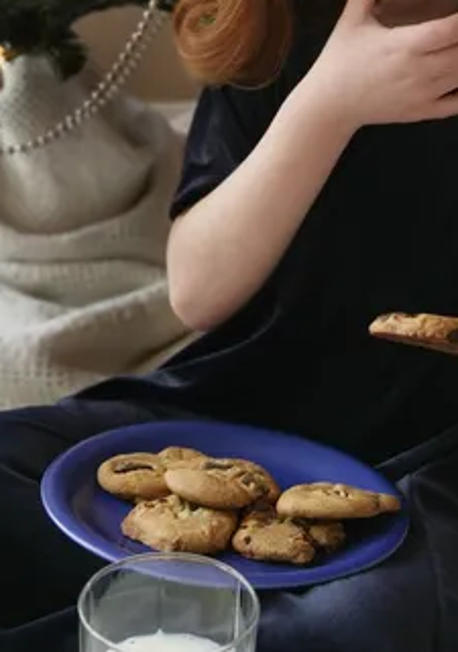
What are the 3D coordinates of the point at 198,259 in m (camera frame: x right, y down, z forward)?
(-0.02, -0.04, 0.94)

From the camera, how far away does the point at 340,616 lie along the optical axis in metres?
0.78

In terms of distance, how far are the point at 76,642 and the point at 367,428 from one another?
22cm

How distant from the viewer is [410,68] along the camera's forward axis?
83cm

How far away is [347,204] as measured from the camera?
93 cm

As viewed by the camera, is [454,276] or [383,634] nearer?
[383,634]

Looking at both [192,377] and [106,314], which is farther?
[106,314]

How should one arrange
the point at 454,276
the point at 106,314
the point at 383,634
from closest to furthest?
1. the point at 383,634
2. the point at 454,276
3. the point at 106,314

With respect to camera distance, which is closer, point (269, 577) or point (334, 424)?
point (269, 577)

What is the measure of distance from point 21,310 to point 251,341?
0.43 m

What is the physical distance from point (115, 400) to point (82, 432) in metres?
0.05

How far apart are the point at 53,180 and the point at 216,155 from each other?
1.44 ft

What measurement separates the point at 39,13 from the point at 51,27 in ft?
0.06

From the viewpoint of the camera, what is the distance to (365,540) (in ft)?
2.73

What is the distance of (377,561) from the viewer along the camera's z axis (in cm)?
81

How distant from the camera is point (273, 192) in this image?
886 millimetres

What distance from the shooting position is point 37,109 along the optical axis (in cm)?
137

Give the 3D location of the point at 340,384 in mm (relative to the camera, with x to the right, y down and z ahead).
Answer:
(69, 36, 958)

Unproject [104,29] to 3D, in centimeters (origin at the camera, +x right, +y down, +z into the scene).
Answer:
(-15, -35, 181)

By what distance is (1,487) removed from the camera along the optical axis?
89cm

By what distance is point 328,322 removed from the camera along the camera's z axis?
96 cm

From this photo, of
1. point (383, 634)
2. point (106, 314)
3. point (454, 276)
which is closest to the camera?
point (383, 634)

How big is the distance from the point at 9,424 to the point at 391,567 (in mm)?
252
